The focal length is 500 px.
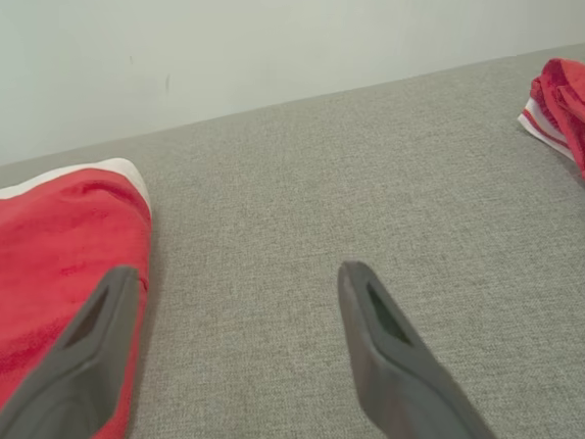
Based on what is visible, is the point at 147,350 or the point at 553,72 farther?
the point at 553,72

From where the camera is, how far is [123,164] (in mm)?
294

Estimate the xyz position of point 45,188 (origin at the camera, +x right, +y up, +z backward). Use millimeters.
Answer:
(-133, 17, -261)

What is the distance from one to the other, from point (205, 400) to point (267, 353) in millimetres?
33

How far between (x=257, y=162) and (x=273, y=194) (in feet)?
0.166

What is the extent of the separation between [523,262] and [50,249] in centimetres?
22.3

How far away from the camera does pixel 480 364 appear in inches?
7.61

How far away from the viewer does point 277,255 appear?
262 mm

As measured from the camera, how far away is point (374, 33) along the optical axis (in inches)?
24.16

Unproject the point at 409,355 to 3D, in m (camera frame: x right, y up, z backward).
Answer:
(0.020, -0.023, -0.083)

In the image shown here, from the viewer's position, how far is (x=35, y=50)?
1.960 feet

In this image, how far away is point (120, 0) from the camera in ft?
1.900

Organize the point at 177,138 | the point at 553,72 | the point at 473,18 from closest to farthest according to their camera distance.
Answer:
the point at 553,72
the point at 177,138
the point at 473,18

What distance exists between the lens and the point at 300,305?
9.11 inches

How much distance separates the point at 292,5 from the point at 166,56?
0.525 ft

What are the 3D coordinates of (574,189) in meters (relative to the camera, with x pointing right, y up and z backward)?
(0.147, 0.015, -0.269)

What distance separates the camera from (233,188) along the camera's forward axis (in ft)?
1.081

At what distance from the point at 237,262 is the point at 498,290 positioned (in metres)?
0.127

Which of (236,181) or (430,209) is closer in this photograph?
(430,209)

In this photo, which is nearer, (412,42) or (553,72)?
(553,72)

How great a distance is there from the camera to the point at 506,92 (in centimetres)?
38.9

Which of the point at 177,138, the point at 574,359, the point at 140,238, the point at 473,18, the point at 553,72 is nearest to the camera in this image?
the point at 574,359

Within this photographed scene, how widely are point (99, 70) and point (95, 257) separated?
0.458 meters
